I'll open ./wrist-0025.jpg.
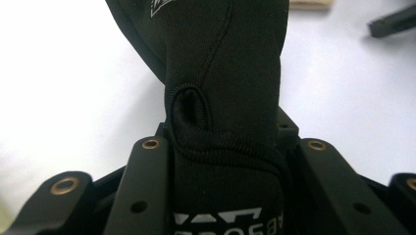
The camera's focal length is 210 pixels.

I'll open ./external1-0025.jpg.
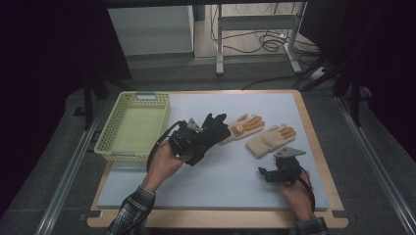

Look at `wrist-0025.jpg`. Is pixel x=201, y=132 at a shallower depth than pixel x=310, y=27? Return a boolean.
True
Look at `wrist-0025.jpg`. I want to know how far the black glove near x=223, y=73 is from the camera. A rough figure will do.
About 7 centimeters from the camera.
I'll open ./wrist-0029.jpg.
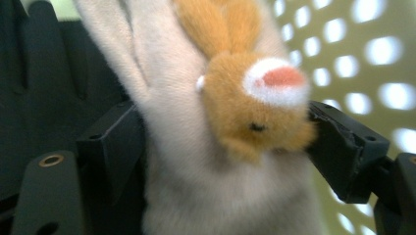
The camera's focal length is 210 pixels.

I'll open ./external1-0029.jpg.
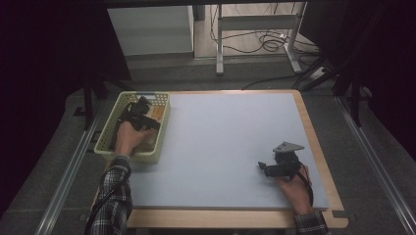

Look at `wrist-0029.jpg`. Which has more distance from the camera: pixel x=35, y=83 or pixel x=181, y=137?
That would be pixel x=35, y=83.
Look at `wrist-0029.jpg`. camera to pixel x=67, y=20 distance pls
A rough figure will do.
That's 11 centimeters.
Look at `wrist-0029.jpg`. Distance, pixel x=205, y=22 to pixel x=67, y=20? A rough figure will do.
It's about 8 centimeters.
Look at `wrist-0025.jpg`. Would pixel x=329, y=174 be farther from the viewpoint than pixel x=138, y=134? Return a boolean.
False
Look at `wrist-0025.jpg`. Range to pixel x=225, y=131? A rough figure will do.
7 centimeters or so.
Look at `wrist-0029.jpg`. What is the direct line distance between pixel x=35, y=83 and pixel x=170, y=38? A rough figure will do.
About 8 centimeters apart.
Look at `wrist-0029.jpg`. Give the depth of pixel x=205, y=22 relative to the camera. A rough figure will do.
Depth: 7 centimeters.
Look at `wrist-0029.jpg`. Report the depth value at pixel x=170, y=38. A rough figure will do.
About 7 centimeters.
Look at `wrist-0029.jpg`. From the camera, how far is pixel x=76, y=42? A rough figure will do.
Pixel x=76, y=42 sits about 11 centimeters away.
